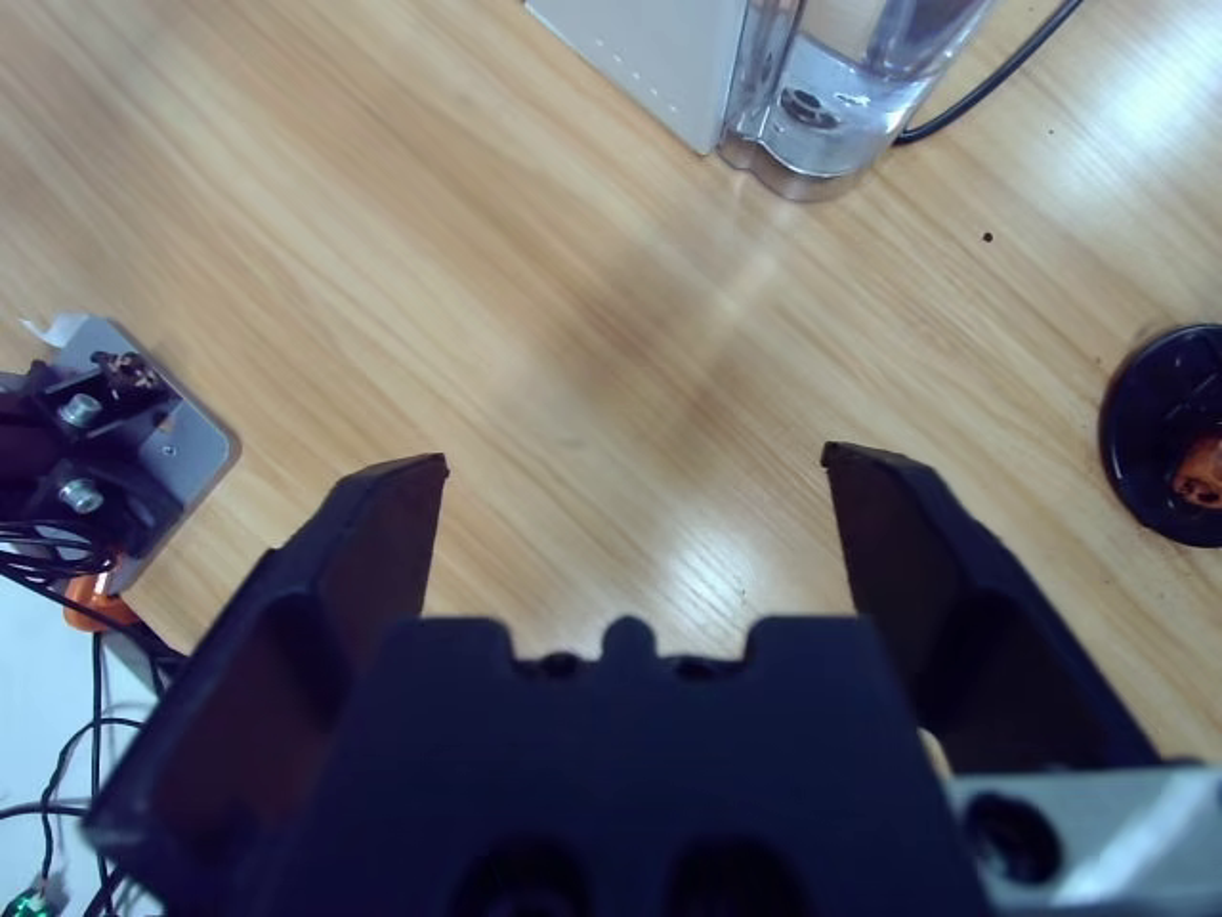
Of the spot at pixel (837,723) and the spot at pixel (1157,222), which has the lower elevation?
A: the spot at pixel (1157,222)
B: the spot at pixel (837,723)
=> A: the spot at pixel (1157,222)
